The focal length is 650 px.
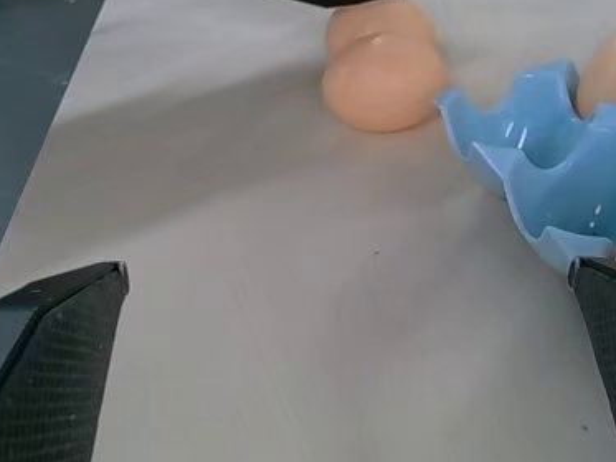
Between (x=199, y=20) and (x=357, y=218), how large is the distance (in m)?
0.210

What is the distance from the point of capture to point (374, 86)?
0.873 feet

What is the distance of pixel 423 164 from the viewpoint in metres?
0.265

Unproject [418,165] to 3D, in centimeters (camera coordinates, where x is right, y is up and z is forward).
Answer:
(4.5, 2.7, 26.4)

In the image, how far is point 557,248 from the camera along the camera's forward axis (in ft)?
0.595

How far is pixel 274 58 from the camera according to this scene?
34.4 cm

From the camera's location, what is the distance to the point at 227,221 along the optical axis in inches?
9.86

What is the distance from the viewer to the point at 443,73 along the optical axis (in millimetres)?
277

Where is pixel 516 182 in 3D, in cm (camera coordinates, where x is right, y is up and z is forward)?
(6.4, 1.5, 20.0)

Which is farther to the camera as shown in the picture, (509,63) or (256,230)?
(509,63)

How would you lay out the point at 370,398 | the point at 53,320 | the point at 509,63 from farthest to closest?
1. the point at 509,63
2. the point at 370,398
3. the point at 53,320

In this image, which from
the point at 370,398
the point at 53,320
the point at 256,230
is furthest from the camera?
the point at 256,230

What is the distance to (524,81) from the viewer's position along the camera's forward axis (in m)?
0.253

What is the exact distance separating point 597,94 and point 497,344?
0.109 m

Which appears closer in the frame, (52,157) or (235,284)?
(235,284)

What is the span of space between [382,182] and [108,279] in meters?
0.174

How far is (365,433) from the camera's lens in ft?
0.578

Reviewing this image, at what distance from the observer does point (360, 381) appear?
0.618 ft

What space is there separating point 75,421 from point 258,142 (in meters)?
0.217

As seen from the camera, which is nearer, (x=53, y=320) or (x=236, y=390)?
(x=53, y=320)

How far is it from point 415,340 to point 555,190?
70mm

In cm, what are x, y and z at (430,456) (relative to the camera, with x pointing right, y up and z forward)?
(3.2, -5.9, 16.9)

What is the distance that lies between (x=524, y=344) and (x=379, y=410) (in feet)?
0.160
